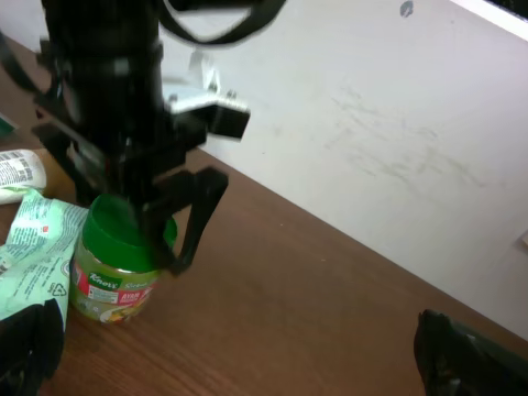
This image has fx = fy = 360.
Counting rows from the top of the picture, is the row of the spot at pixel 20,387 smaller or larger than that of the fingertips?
larger
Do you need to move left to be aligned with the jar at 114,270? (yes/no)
yes
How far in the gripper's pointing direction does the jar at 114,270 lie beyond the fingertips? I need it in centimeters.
12.7
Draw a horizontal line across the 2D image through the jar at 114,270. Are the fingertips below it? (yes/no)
yes
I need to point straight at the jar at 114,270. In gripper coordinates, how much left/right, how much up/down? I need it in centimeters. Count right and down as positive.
-7.9, 7.5
